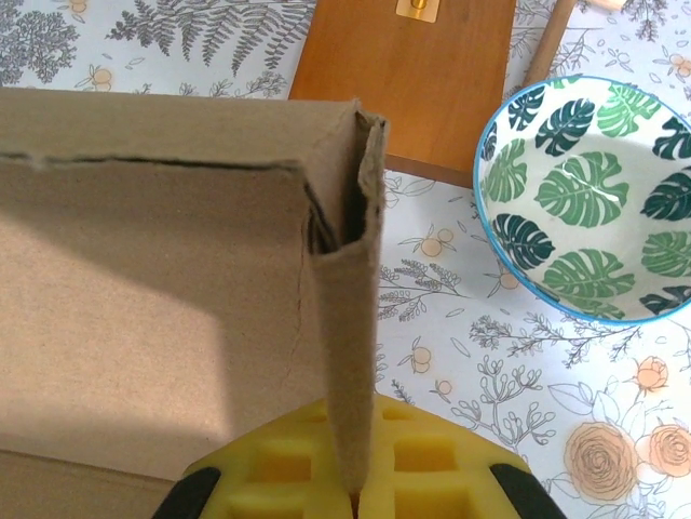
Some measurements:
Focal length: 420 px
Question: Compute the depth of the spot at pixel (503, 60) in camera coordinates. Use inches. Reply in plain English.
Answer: Seen from the camera, the spot at pixel (503, 60) lies at a depth of 9.9 in.

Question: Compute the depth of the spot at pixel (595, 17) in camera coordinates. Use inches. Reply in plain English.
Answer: Seen from the camera, the spot at pixel (595, 17) lies at a depth of 11.2 in.

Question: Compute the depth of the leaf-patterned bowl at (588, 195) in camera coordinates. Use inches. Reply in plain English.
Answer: Seen from the camera, the leaf-patterned bowl at (588, 195) lies at a depth of 9.5 in.

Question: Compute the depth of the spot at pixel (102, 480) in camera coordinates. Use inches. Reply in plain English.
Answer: Seen from the camera, the spot at pixel (102, 480) lies at a depth of 6.1 in.

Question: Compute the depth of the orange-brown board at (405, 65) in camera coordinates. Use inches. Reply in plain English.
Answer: Seen from the camera, the orange-brown board at (405, 65) lies at a depth of 9.7 in.

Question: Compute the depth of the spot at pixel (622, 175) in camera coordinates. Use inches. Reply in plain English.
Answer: Seen from the camera, the spot at pixel (622, 175) lies at a depth of 9.1 in.

